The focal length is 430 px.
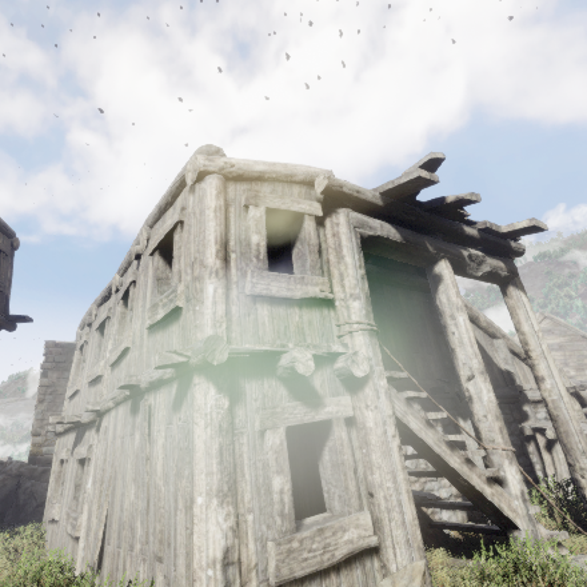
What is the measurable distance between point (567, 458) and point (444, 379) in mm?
2541

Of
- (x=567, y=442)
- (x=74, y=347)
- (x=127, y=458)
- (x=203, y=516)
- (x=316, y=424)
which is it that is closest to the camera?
(x=203, y=516)

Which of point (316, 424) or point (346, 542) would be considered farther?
point (316, 424)

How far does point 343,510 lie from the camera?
4.98 m

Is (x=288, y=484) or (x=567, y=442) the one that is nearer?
(x=288, y=484)

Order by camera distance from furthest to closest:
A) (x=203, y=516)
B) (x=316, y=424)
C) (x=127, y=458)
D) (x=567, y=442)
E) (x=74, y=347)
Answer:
(x=74, y=347) → (x=567, y=442) → (x=127, y=458) → (x=316, y=424) → (x=203, y=516)

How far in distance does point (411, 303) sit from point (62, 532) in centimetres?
891

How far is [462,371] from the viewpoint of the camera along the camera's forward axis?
7.07 metres

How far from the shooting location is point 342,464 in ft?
16.7

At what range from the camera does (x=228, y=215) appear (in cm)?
552

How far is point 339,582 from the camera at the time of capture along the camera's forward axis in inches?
182

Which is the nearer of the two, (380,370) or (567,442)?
(380,370)

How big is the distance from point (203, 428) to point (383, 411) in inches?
90.5

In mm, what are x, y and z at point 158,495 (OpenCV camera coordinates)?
(-1493, 2177, 4801)

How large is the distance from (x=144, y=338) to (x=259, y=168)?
3077 mm

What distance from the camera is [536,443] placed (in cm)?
1092

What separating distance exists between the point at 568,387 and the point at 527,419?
2.44 m

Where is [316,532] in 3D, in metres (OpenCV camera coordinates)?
(0.21, 2.37, 4.56)

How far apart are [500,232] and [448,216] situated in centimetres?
130

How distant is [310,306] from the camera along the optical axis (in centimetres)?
581

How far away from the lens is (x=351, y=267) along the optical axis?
20.2 ft

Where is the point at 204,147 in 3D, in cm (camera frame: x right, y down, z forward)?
(-127, -210, 584)

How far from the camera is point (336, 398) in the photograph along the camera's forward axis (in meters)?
5.36
